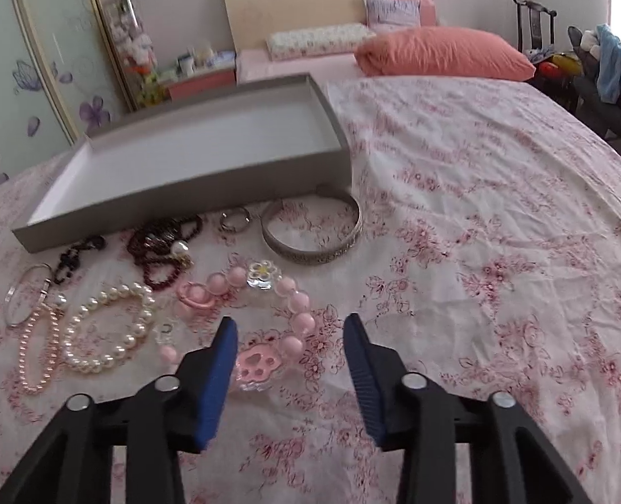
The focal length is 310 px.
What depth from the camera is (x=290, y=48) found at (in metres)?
1.46

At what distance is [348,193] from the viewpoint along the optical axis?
210mm

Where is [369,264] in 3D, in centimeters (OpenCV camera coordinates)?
(3.4, 0.7, 17.9)

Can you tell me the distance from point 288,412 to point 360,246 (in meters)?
0.10

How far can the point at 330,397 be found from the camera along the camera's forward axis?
0.428 feet

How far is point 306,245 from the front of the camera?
194 millimetres

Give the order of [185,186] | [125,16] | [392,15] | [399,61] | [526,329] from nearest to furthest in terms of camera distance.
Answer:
[526,329], [185,186], [399,61], [125,16], [392,15]

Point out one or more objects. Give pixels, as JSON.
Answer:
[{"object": "clear flower charm", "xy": [261, 275]}, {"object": "wide engraved silver cuff bangle", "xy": [315, 232]}, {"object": "white pearl bracelet", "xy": [110, 329]}, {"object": "small silver ring", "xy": [234, 220]}]

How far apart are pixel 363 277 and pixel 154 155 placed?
10.57 inches

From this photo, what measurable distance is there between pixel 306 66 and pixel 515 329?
5.226 feet

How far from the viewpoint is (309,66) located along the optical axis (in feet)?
4.52

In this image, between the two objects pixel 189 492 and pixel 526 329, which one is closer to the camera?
pixel 189 492

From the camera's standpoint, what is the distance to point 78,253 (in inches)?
8.33

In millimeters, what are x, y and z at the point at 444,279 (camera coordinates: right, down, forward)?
(76, 16, 165)

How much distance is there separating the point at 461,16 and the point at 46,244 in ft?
9.44

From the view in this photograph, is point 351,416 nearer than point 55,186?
Yes

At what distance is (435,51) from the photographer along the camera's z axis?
0.90m

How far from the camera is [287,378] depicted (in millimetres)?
139
